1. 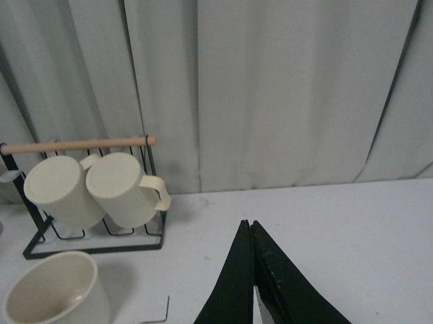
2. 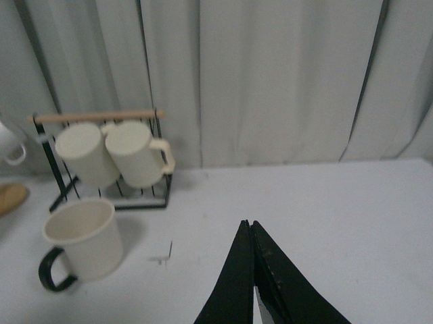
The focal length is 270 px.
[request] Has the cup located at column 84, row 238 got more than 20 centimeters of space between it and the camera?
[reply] yes
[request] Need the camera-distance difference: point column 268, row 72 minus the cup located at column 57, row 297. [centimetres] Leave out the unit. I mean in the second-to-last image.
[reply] 7.5
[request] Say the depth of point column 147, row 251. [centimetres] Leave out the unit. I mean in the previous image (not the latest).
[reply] 45.1
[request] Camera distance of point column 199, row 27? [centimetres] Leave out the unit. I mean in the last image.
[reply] 45.6
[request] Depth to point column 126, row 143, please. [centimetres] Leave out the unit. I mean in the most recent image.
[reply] 43.1
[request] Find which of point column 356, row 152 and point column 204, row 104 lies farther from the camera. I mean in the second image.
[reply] point column 356, row 152
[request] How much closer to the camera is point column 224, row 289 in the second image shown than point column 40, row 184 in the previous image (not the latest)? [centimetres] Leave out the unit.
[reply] 28.6
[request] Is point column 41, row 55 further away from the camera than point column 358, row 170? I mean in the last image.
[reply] no
